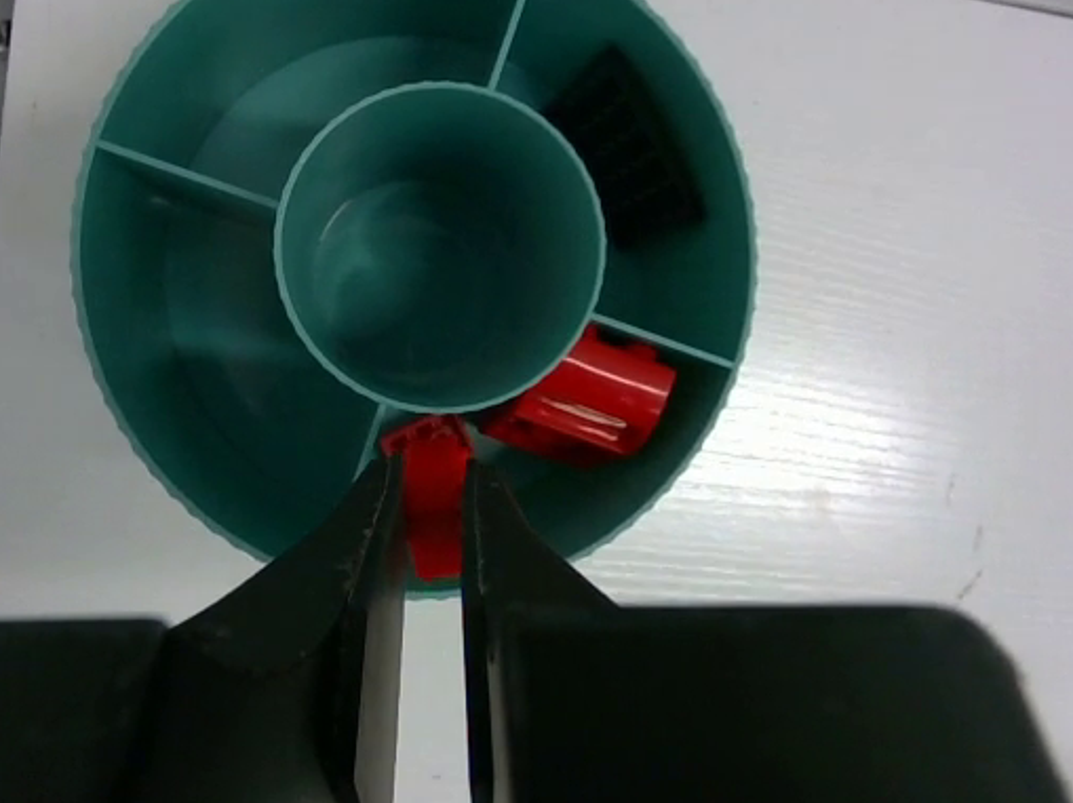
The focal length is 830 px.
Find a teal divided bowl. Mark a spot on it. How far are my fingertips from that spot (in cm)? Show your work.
Where the fingertips would meet: at (436, 479), depth ≈ 14.9 cm
Teal divided bowl: at (407, 260), depth ≈ 24.4 cm
Forward = object depth - fingertip depth = 24.4 - 14.9 = 9.5 cm
Right of the fingertips ≈ -1.3 cm
Down from the fingertips ≈ -5.3 cm
Distance = √(forward² + right² + down²) = √(9.5² + (-1.3)² + (-5.3)²) = 11.0 cm
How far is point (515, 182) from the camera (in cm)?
19.5
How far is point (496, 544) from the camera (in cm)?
10.0
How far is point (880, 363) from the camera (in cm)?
29.3
